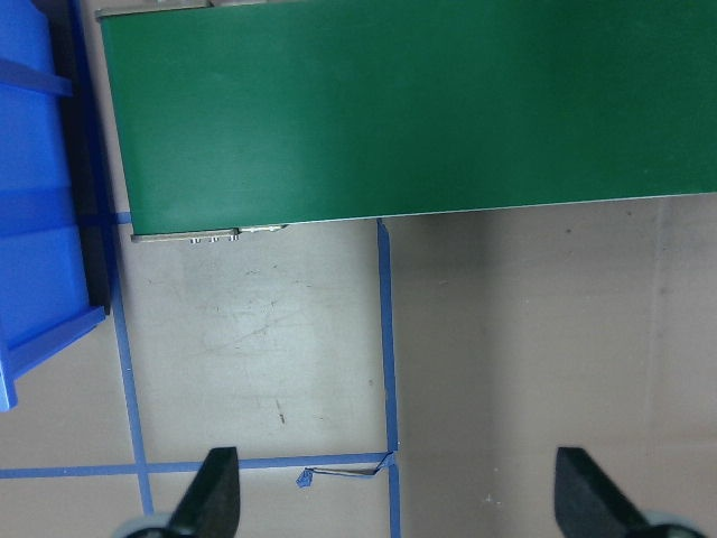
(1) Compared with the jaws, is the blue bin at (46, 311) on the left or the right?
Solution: left
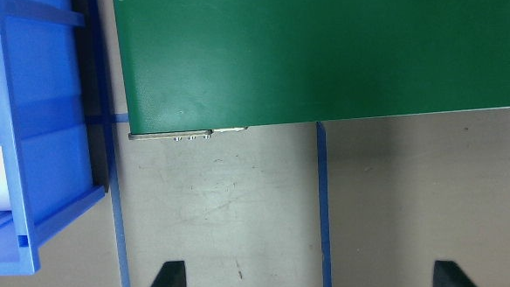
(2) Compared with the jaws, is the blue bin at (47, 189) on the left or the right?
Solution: left
